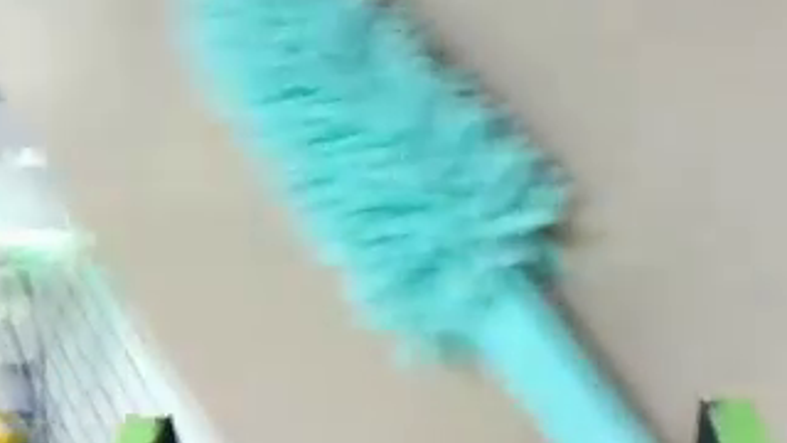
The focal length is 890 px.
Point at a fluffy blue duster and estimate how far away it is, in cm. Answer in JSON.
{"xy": [414, 185], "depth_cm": 39.2}
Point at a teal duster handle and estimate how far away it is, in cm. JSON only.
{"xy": [525, 335], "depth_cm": 35.2}
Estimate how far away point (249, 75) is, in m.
0.478
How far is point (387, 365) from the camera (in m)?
0.431
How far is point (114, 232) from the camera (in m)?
0.633
